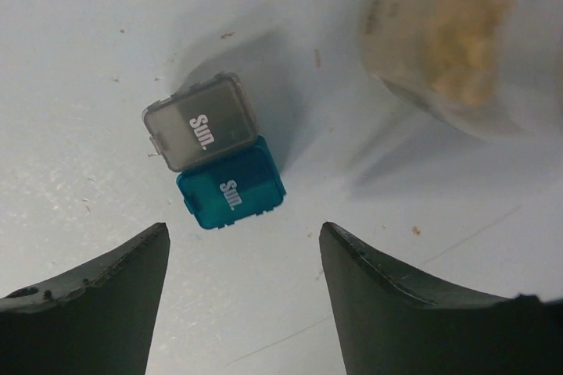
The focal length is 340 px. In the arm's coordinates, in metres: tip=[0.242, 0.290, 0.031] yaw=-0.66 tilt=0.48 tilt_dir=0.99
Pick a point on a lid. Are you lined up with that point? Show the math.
Lid: pixel (199, 123)
Spot straight below the gripper: (245, 208)
Offset right in the image: about -0.016 m
Offset up in the image: about 0.047 m
Image right, in the arm's axes = (cos(yaw), sin(yaw)) = (cos(-0.66), sin(-0.66)) = (0.790, -0.613)
Image up, in the arm's axes = (-sin(yaw), cos(yaw)) = (0.613, 0.790)
Move = offset right * image right + offset up * image up = -0.016 * (0.790, -0.613) + 0.047 * (0.613, 0.790) = (0.016, 0.047) m
New position = tip + move = (0.242, 0.290) + (0.016, 0.047) = (0.258, 0.337) m
Distance to move = sqrt(0.016^2 + 0.047^2) = 0.050 m
Lined up (within 0.02 m)? 0.050 >= 0.02, so no
